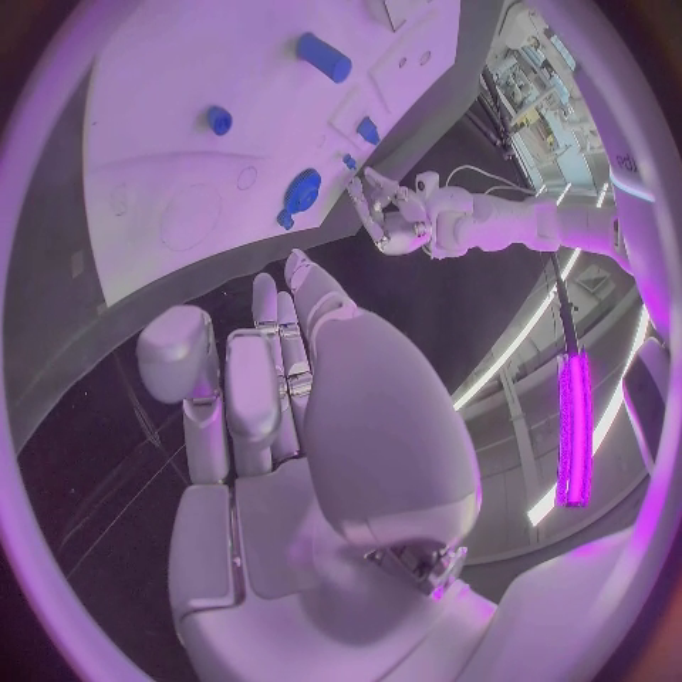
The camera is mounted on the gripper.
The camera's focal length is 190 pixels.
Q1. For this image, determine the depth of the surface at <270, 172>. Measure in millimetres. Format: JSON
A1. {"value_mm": 180}

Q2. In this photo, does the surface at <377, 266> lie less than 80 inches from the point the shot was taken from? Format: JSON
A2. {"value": true}

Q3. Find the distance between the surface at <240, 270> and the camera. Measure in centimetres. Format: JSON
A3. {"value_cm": 29}

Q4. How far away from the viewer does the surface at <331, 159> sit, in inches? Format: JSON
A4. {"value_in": 9}

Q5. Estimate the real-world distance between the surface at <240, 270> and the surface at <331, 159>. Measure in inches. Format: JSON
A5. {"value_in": 8}

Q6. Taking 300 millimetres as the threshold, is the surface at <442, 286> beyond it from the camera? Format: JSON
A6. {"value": true}

